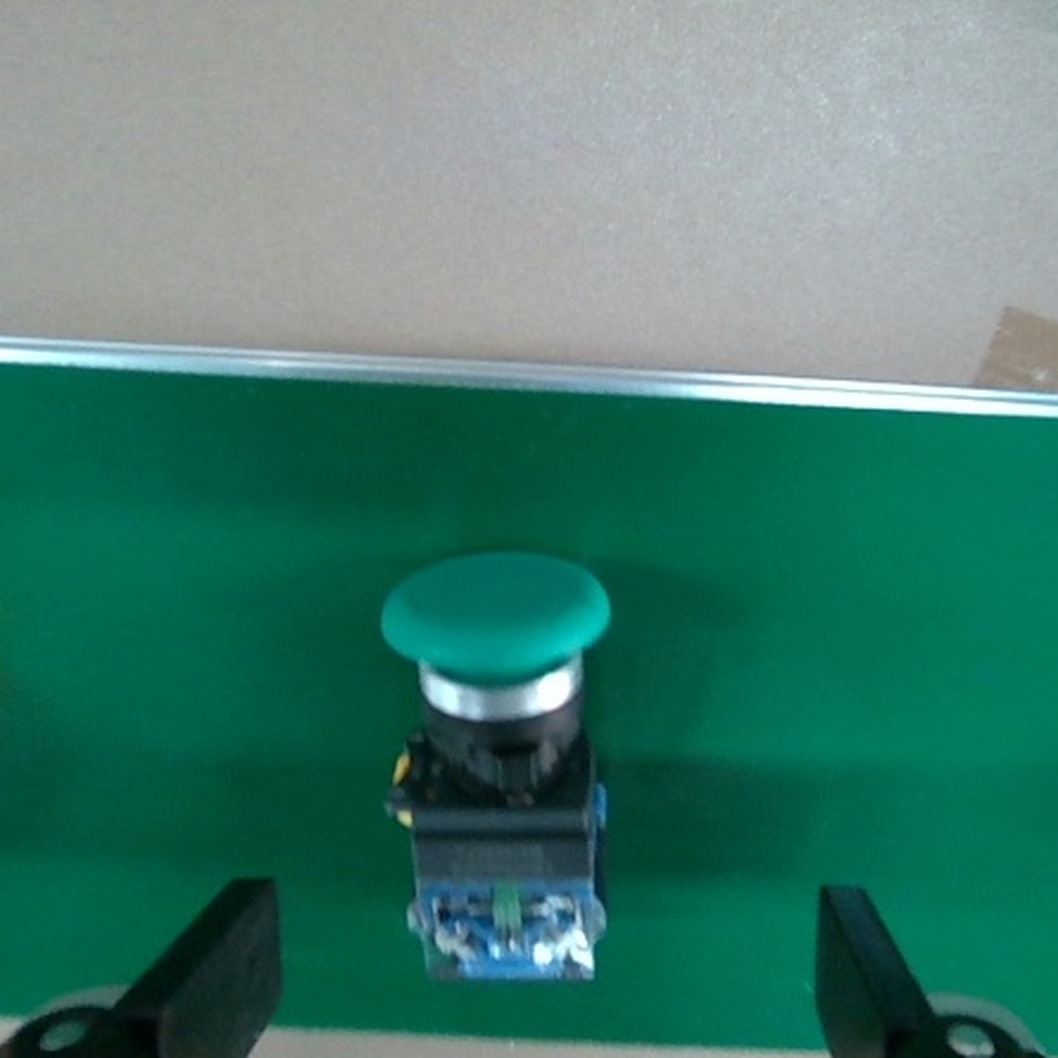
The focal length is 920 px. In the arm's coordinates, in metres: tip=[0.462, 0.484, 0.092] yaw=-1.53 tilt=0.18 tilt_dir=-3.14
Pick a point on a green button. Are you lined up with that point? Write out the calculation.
Green button: at (493, 761)
Going straight down, the gripper lands at: (557, 893)
Error right in the picture ≈ -0.010 m
Error up in the picture ≈ 0.025 m
Picture right, in the arm's axes = (cos(yaw), sin(yaw)) = (cos(-1.53), sin(-1.53)) = (0.041, -0.999)
Picture up, in the arm's axes = (-sin(yaw), cos(yaw)) = (0.999, 0.041)
Move = error right * picture right + error up * picture up = -0.010 * (0.041, -0.999) + 0.025 * (0.999, 0.041) = (0.025, 0.011) m
Target = tip + move = (0.462, 0.484) + (0.025, 0.011) = (0.487, 0.495) m
Distance to move = sqrt(0.025^2 + 0.011^2) = 0.027 m
Lined up (within 0.02 m)? 0.027 >= 0.02, so no
